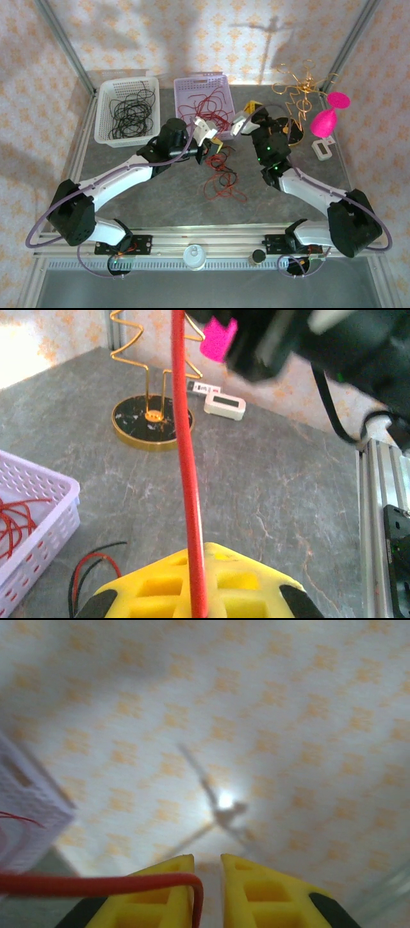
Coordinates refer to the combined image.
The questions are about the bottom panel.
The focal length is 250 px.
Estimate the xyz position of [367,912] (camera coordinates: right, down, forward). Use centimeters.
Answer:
(34.1, 30.0, 52.9)

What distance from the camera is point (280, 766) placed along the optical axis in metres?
0.509

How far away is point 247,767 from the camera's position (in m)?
0.506

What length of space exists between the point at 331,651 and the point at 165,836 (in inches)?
19.46

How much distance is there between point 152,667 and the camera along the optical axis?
0.471 meters

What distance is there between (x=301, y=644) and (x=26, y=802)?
59.1 cm

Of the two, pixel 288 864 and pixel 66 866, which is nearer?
pixel 66 866

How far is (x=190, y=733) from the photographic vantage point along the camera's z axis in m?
0.492

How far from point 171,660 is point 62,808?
34.3 centimetres

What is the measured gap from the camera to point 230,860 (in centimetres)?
8.4

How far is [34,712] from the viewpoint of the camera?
46.7cm

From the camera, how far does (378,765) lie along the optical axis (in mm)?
520

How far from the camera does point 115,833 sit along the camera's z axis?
507mm

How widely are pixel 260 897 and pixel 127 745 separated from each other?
458 millimetres

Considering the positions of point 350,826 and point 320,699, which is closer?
point 320,699

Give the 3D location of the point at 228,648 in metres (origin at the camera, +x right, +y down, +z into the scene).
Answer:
(0.040, -0.234, 0.474)

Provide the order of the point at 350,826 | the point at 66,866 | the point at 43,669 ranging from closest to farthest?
1. the point at 43,669
2. the point at 66,866
3. the point at 350,826
